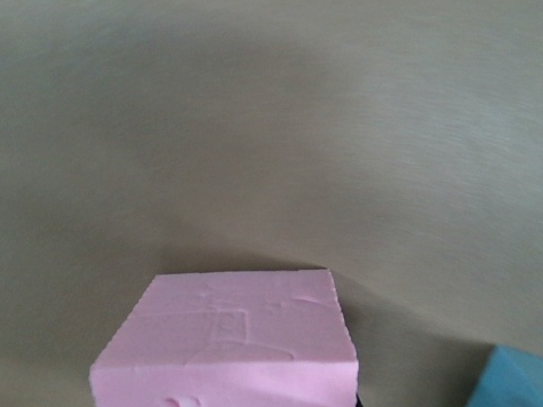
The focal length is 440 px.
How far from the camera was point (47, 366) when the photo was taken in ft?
0.556

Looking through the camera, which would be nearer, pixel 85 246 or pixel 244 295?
pixel 244 295

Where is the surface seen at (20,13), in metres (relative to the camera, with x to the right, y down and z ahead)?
(-0.080, -0.060, 0.142)

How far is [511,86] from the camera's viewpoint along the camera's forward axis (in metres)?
0.139

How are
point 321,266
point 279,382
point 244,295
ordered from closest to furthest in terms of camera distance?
1. point 279,382
2. point 244,295
3. point 321,266

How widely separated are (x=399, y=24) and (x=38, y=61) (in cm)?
11.5

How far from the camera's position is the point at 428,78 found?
0.140 metres

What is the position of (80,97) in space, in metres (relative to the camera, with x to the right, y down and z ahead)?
(-0.063, -0.035, 0.147)

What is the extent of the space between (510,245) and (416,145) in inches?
1.91

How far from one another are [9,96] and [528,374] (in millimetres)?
197

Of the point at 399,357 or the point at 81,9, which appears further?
the point at 399,357

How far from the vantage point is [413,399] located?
16.6 cm

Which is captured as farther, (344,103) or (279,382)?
(344,103)

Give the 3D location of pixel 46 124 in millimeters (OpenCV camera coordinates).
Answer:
(-76, -27, 149)

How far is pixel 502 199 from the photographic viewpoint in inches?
5.78

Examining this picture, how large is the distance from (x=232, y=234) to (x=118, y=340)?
0.185ft

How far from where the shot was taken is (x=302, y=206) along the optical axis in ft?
0.496

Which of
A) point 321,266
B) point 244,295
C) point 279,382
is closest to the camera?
point 279,382

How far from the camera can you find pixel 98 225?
15.6cm

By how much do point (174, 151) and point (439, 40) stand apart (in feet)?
0.298

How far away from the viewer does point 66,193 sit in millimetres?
154

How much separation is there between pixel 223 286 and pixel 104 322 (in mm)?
56

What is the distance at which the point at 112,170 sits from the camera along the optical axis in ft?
0.498
